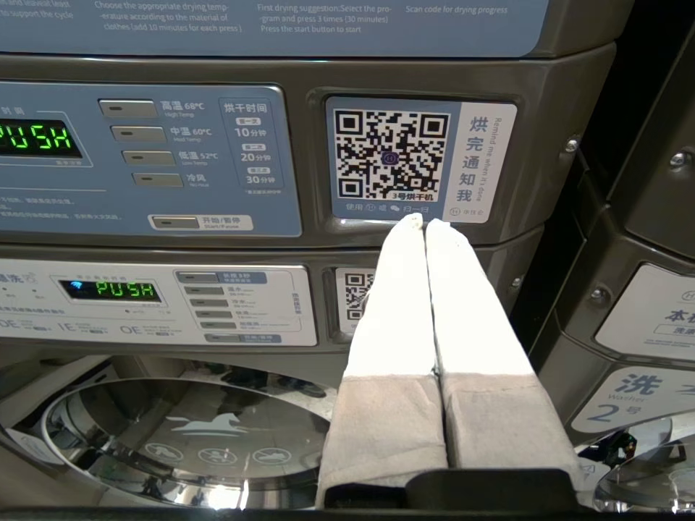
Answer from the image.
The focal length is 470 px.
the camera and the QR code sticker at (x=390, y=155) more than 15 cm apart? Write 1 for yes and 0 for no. 1
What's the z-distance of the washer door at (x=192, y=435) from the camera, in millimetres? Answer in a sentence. The distance between the lens and the washer door at (x=192, y=435) is 626 mm.
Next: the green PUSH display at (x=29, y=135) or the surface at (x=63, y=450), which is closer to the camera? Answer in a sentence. From the camera's viewpoint, the closer of the green PUSH display at (x=29, y=135) and the surface at (x=63, y=450) is the green PUSH display at (x=29, y=135).
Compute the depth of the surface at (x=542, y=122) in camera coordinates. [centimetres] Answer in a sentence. The surface at (x=542, y=122) has a depth from the camera of 24.9 cm.
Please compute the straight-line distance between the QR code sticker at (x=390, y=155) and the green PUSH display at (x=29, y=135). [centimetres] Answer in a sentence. In the real scene, the QR code sticker at (x=390, y=155) and the green PUSH display at (x=29, y=135) are separated by 19.1 cm, point to point.
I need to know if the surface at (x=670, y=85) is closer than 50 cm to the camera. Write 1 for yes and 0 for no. 1
